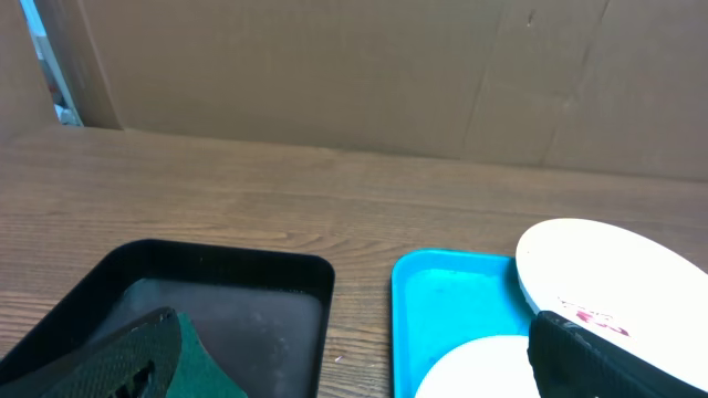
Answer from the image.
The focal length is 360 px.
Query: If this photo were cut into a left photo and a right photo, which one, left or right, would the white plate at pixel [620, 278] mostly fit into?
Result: right
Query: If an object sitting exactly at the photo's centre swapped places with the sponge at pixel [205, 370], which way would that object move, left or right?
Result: left
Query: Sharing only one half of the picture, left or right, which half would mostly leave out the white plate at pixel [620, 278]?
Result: left
